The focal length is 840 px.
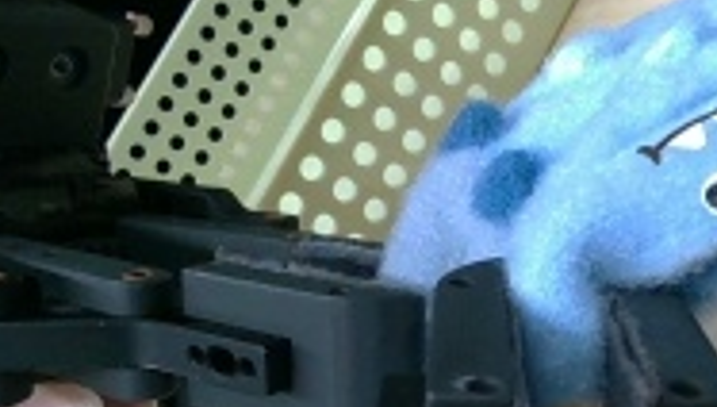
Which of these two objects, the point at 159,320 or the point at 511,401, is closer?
the point at 511,401

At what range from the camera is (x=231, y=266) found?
138mm

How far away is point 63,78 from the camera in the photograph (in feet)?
0.646

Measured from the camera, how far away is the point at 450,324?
84 mm

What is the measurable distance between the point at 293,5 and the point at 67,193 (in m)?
0.326

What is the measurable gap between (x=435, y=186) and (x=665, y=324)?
0.044m

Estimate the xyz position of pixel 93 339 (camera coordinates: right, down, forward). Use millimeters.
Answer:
(-41, 22, 136)

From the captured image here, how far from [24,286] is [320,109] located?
0.160 m

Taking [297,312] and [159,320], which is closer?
[297,312]

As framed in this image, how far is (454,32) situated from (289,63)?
0.642ft

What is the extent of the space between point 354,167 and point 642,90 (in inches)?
8.37

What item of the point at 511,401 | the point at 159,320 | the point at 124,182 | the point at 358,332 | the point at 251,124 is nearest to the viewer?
the point at 511,401

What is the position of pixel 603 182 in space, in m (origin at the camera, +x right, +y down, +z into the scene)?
(0.028, -0.002, 0.093)

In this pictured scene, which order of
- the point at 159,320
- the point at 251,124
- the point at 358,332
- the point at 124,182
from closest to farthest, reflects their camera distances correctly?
the point at 358,332, the point at 159,320, the point at 124,182, the point at 251,124

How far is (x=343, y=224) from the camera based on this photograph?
0.303 m

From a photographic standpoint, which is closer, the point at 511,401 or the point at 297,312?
the point at 511,401

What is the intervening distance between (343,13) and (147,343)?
39.6 centimetres

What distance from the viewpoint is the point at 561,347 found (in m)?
0.089

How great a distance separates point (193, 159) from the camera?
18.87 inches

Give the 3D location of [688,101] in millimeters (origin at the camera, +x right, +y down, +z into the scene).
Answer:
(36, -11, 89)

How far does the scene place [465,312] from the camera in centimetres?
8.7

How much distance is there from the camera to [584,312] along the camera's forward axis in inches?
3.54

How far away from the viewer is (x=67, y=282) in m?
0.141
